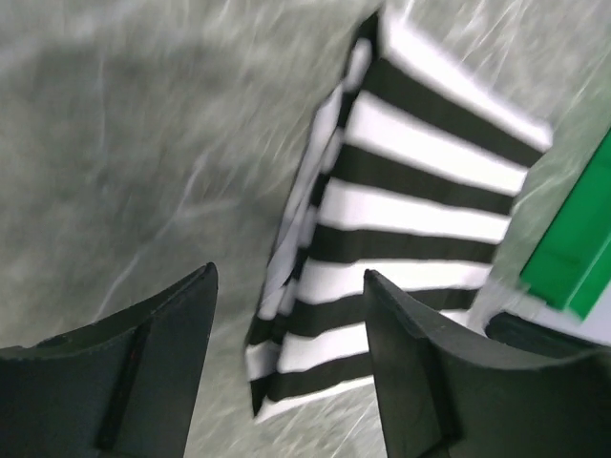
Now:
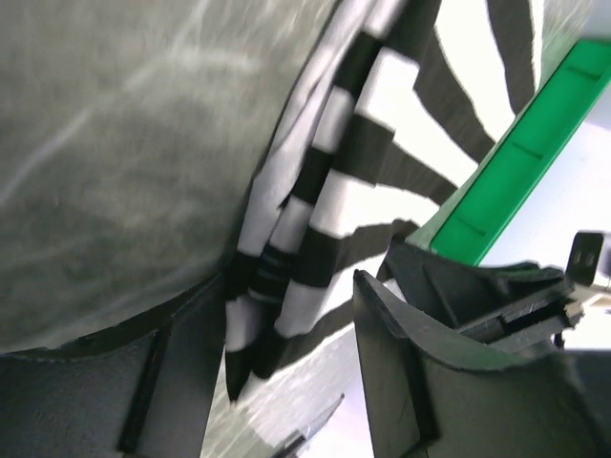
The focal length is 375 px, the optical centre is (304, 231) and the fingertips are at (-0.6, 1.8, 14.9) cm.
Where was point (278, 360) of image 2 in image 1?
[280, 390]
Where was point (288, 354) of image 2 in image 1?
[289, 387]
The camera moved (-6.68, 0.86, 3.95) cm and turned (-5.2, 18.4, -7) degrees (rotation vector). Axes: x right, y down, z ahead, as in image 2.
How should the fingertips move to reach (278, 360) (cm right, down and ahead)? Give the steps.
Match in image 1: (280, 390)
Lens distortion: small
With the camera's turn undone = (280, 390) rotated by (5.2, -18.4, 7) degrees = (137, 351)
Parallax in x = 137 − 278 = -141 px
Pixels from centre = 137 − 304 = -167 px
Depth = (focal length × move right − pixels from centre × move ahead) / parallax = (375 × (-6.68) − (-167) × 3.95) / (-141) = (-2505 − (-659.65)) / (-141) = -1845.35 / (-141) = 13.1 cm
Right of the camera = (x − centre x) × depth / focal length = (278 − 304) × 13.1 / 375 = -0.9 cm
Down from the camera = (y − centre y) × depth / focal length = (360 − 231) × 13.1 / 375 = 4.5 cm
From the fingertips = (right, down, depth) − fingertips = (-0.9, 4.5, 13.1) − (-0.6, 1.8, 14.9) = (-0.3, 2.7, -1.8) cm
Between the fingers? maybe
